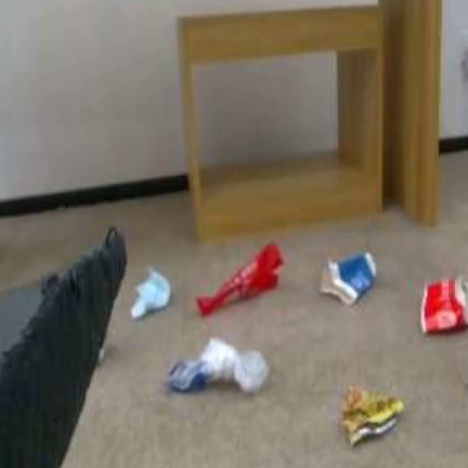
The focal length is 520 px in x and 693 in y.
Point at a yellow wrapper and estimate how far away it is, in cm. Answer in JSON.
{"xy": [369, 414], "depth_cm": 84.3}
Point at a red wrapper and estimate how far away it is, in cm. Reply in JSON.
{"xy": [257, 276], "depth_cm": 121.3}
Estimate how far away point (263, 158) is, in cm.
200.6
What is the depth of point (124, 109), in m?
1.846
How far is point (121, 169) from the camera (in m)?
1.885
